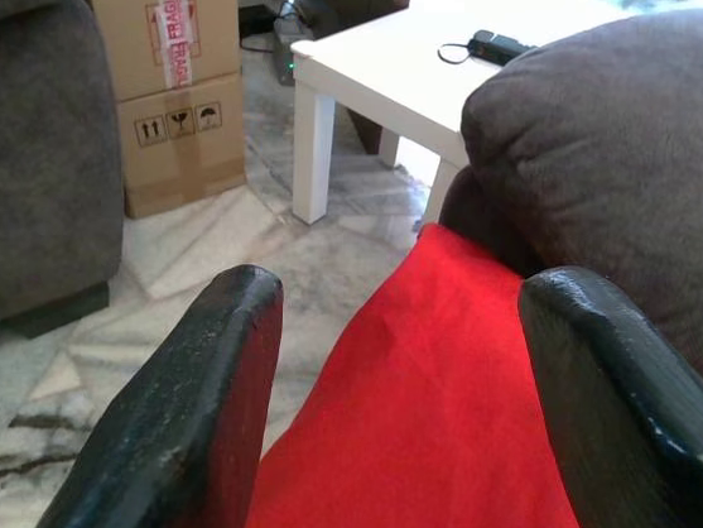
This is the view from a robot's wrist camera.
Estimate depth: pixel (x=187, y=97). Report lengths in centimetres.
84.2 centimetres
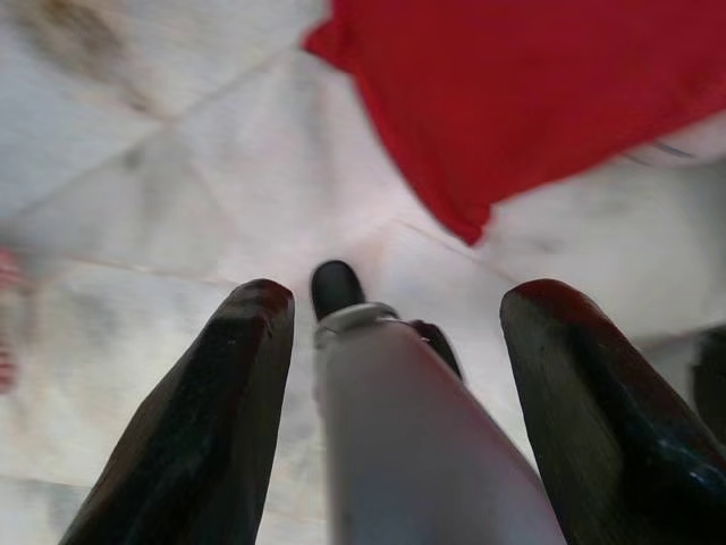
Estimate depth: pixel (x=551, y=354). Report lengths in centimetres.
7.9 centimetres
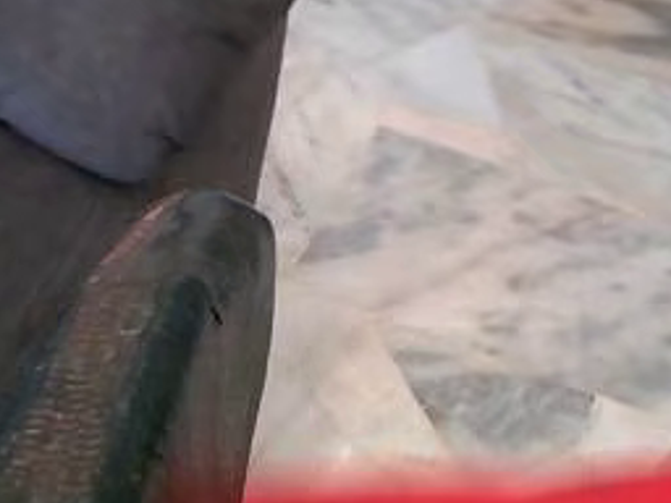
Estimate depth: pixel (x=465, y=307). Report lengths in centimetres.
112.5 centimetres
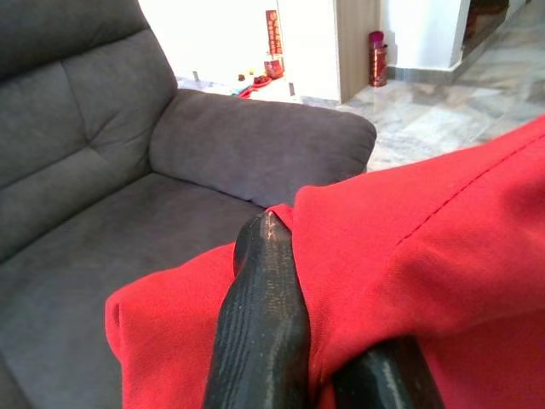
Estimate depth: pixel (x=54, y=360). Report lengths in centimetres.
49.6 centimetres
